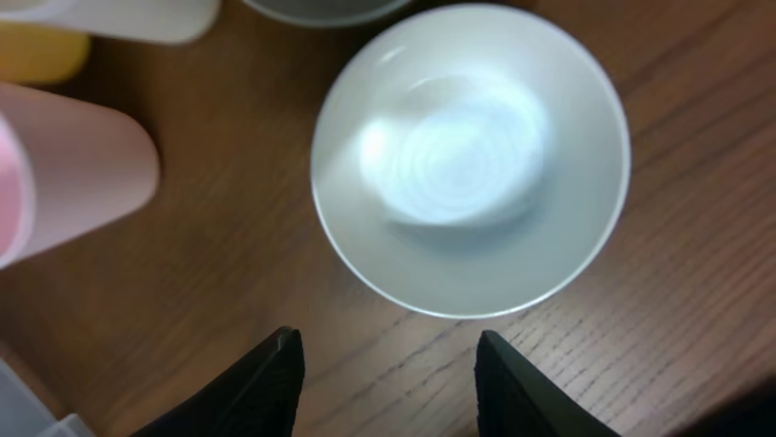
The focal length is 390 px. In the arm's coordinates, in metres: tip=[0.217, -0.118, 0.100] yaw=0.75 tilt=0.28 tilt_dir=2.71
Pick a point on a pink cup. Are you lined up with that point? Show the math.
Pink cup: pixel (79, 163)
Where the gripper would land: (406, 257)
Offset right in the image ~ -0.130 m
Offset up in the image ~ 0.044 m
Image right, in the arm's axes = (cos(yaw), sin(yaw)) = (cos(0.75), sin(0.75)) = (0.732, 0.682)
Image up, in the arm's axes = (-sin(yaw), cos(yaw)) = (-0.682, 0.732)
Move = offset right * image right + offset up * image up = -0.130 * (0.732, 0.682) + 0.044 * (-0.682, 0.732) = (-0.125, -0.056) m
Target = tip + move = (0.217, -0.118) + (-0.125, -0.056) = (0.092, -0.174) m
Length of the move = sqrt((-0.125)**2 + (-0.056)**2) = 0.137 m
Lined up (within 0.02 m)? 0.137 >= 0.02, so no
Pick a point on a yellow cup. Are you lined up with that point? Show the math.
Yellow cup: pixel (44, 52)
Where the gripper would land: (406, 257)
Offset right in the image ~ -0.175 m
Offset up in the image ~ 0.095 m
Image right, in the arm's axes = (cos(yaw), sin(yaw)) = (cos(0.75), sin(0.75)) = (0.732, 0.682)
Image up, in the arm's axes = (-sin(yaw), cos(yaw)) = (-0.682, 0.732)
Move = offset right * image right + offset up * image up = -0.175 * (0.732, 0.682) + 0.095 * (-0.682, 0.732) = (-0.193, -0.050) m
Target = tip + move = (0.217, -0.118) + (-0.193, -0.050) = (0.024, -0.168) m
Length of the move = sqrt((-0.193)**2 + (-0.050)**2) = 0.199 m
Lined up (within 0.02 m)? 0.199 >= 0.02, so no
